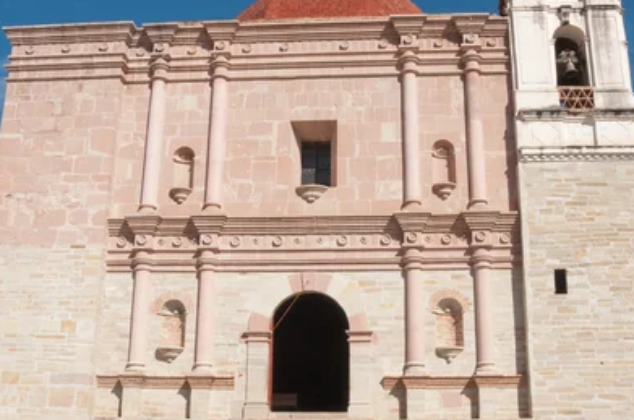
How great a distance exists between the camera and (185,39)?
50.7 feet

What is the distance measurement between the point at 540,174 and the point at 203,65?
666 cm

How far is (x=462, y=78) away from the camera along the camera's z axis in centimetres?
1470

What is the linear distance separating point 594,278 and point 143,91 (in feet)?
29.5

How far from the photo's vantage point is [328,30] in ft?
49.5

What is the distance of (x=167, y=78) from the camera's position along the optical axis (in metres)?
15.4

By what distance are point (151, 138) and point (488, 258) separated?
6572mm

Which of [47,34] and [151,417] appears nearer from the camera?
[151,417]

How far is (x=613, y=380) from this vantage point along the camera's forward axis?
12.6 m

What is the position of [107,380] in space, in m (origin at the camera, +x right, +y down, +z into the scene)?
(-3.54, 2.88, 13.79)

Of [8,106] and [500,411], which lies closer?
[500,411]

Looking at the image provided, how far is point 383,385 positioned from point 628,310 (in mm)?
4185

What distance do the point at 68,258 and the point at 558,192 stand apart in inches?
341

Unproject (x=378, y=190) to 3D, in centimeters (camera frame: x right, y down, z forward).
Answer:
(111, -35, 1431)

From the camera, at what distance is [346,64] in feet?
49.3

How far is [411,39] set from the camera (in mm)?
14775

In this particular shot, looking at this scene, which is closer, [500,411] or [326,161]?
[500,411]

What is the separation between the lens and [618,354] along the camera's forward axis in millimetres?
12640

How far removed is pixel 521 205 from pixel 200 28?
6.93m

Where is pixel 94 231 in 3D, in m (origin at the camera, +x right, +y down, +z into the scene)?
(-3.97, 0.37, 14.45)

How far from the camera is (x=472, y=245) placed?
13.7 meters
